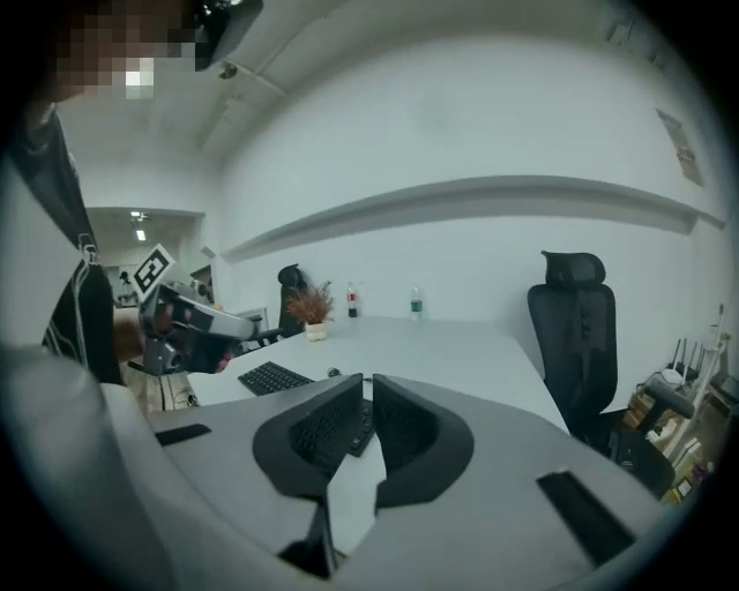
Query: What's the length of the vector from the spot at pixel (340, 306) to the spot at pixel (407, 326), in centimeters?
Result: 57.5 centimeters
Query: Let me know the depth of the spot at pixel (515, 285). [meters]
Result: 0.762 meters
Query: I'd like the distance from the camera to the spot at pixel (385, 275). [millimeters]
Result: 1102 millimeters
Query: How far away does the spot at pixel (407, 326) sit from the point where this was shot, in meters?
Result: 0.919 meters
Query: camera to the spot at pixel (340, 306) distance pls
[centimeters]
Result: 130.1 centimeters
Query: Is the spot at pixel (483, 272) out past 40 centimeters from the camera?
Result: Yes
